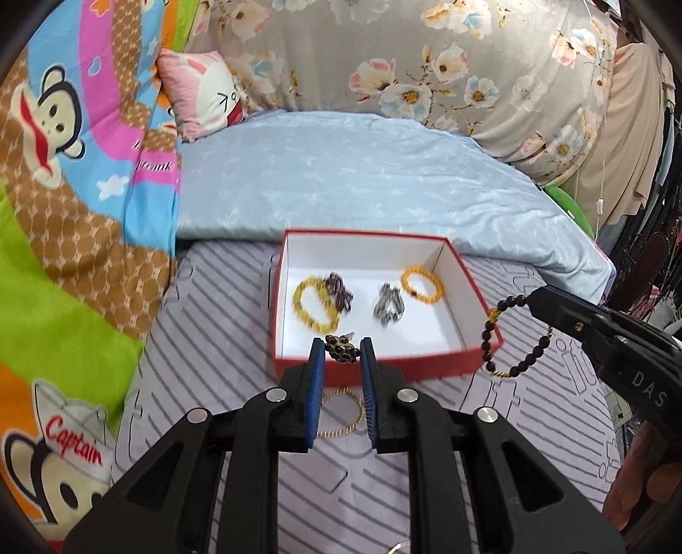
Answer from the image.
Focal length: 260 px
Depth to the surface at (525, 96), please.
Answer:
It's roughly 73.2 cm from the lens.
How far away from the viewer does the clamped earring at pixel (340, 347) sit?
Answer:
Approximately 12.8 cm.
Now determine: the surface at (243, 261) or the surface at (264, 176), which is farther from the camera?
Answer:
Farther: the surface at (264, 176)
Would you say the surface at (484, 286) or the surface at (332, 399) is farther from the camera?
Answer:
The surface at (484, 286).
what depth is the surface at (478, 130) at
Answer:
Close to 95.2 cm.
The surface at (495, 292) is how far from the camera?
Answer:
Roughly 37.6 cm.
